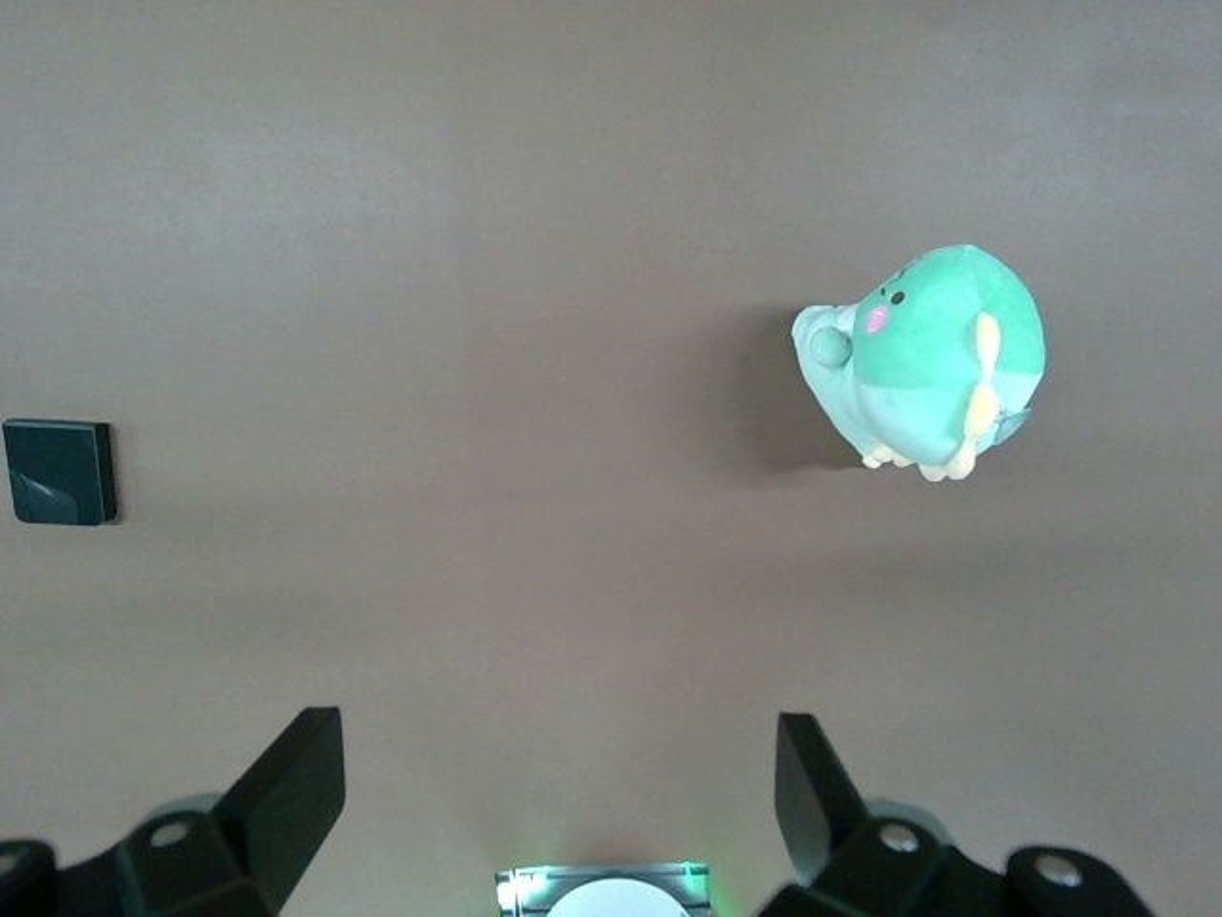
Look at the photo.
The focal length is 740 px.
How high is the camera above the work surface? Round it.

23 inches.

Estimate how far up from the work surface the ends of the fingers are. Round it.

17 inches.

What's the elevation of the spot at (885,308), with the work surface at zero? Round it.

6 inches.

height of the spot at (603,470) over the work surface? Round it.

0 inches.

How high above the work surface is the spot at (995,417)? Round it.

7 inches.

